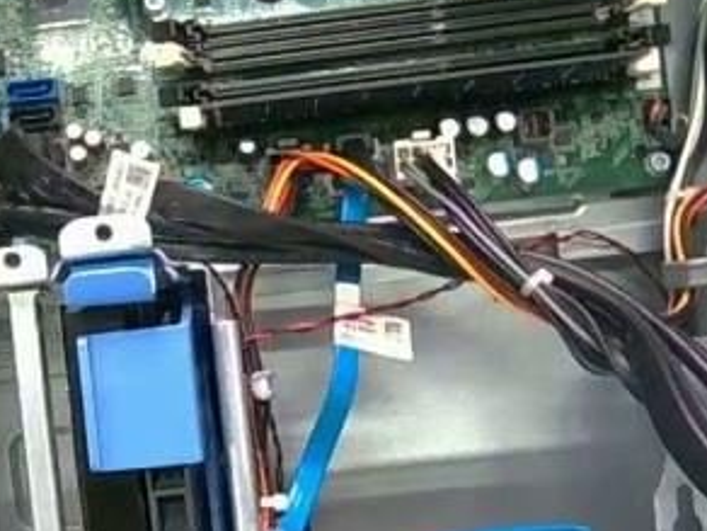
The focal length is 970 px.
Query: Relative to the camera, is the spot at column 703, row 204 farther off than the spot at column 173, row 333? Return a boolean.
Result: True
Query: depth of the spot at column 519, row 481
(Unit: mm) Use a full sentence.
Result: The image puts the spot at column 519, row 481 at a depth of 342 millimetres.
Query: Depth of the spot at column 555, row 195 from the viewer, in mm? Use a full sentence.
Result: In this image, the depth of the spot at column 555, row 195 is roughly 335 millimetres.
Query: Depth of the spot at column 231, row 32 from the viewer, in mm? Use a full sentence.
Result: The camera sees the spot at column 231, row 32 at a depth of 320 millimetres.
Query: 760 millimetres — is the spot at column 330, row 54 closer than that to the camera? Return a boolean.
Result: True
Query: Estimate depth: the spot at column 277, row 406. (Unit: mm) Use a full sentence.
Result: The spot at column 277, row 406 is at a depth of 335 millimetres.
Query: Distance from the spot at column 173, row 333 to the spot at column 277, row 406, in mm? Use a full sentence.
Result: The real-world distance between the spot at column 277, row 406 and the spot at column 173, row 333 is approximately 161 millimetres.
